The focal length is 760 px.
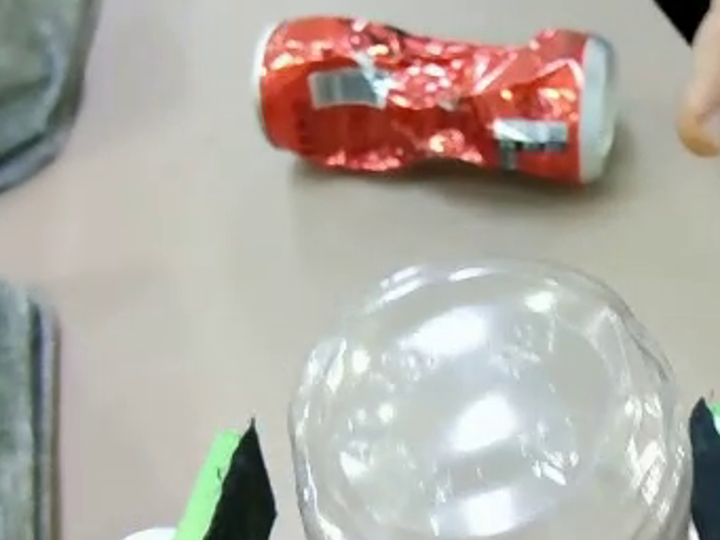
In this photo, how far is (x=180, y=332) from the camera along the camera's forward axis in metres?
0.267

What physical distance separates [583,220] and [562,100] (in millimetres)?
45

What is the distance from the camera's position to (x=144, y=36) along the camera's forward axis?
15.78 inches

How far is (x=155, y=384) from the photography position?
25.6cm

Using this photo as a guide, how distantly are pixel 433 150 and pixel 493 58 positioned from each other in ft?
0.123

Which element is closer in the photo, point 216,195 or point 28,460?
point 28,460

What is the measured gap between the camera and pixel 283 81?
26.7 cm

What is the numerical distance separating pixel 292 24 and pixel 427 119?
66 mm

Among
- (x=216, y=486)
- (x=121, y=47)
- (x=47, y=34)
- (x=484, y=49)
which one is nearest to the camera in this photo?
(x=216, y=486)

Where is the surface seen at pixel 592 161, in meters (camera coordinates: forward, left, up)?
(0.239, -0.074, 0.035)

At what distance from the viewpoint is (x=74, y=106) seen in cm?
37.3

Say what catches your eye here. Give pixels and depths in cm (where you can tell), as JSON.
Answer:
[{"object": "can", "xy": [438, 98], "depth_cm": 25.3}, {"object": "cup", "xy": [488, 437]}]

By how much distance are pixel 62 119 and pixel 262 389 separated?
0.649 ft

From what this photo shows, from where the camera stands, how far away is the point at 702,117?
0.518 feet

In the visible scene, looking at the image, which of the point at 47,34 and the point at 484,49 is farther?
the point at 47,34

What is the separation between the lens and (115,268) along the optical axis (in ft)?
0.966

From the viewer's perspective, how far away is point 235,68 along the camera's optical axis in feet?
1.179

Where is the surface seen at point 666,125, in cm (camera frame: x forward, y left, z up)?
(27.2, -11.4, 5.4)
